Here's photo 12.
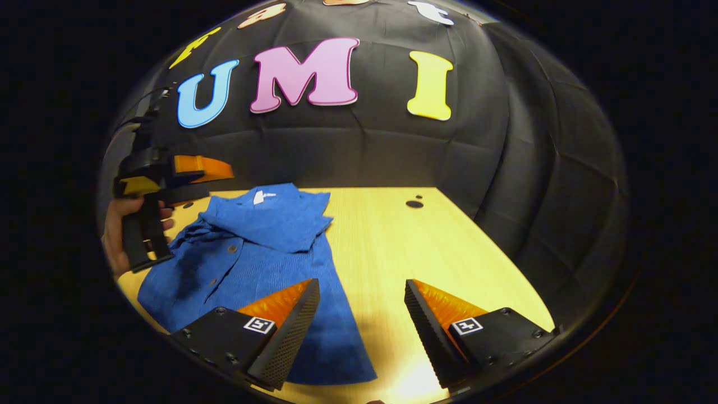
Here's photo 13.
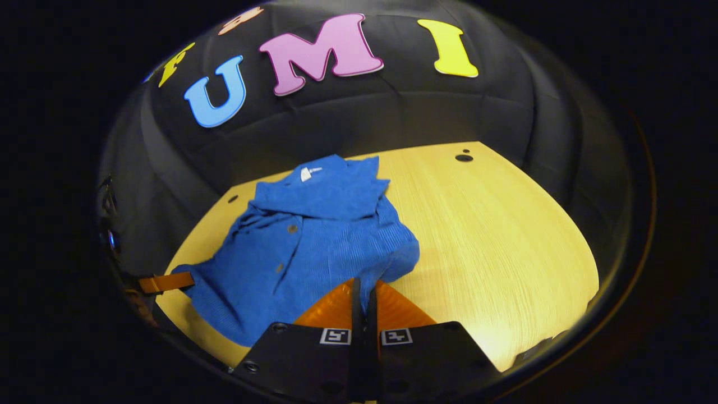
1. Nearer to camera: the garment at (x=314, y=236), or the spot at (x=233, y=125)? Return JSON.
{"result": "garment at (x=314, y=236)"}
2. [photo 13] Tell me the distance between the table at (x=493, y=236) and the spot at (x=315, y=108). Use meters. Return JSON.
{"result_m": 0.590}
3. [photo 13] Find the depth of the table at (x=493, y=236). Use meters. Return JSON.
{"result_m": 0.222}
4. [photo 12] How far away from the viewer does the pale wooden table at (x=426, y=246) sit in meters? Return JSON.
{"result_m": 0.331}
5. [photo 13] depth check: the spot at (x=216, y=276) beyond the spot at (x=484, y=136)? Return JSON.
{"result": false}
